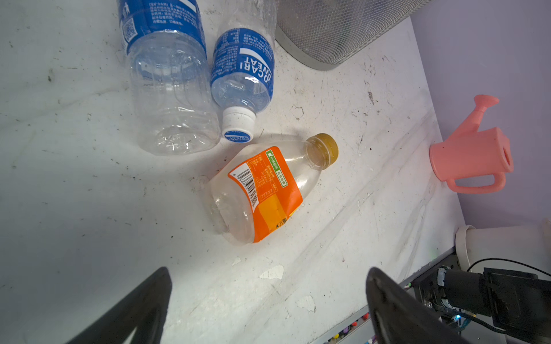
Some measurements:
Operator: Which sits in front relative to the camera, pixel (x=398, y=190) or the orange-labelled bottle seen at (x=268, y=191)?
Robot: The orange-labelled bottle seen at (x=268, y=191).
Operator: Which sits in front relative to the camera, pixel (x=339, y=139) or pixel (x=137, y=222)?
Robot: Pixel (x=137, y=222).
Operator: Which sits in front relative to the camera, pixel (x=120, y=121) or pixel (x=89, y=328)?
Robot: Pixel (x=89, y=328).
Operator: Which sits in front relative to the camera, pixel (x=423, y=146) or pixel (x=200, y=135)?
Robot: Pixel (x=200, y=135).
